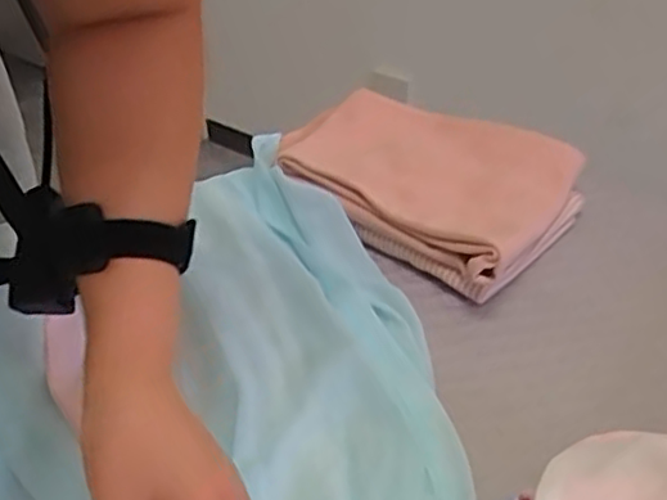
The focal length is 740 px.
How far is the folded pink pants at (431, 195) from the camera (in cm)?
69.7
